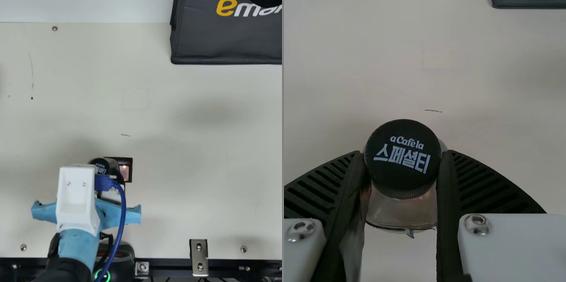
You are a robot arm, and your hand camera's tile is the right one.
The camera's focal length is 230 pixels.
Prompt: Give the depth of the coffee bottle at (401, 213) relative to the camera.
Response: About 127 mm

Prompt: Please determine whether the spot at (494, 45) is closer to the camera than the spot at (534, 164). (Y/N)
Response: N

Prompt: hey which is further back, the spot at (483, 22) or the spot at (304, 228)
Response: The spot at (483, 22)

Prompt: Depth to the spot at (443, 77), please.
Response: About 328 mm

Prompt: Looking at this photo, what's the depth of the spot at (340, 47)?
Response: About 339 mm

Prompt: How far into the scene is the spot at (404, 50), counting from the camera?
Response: About 343 mm

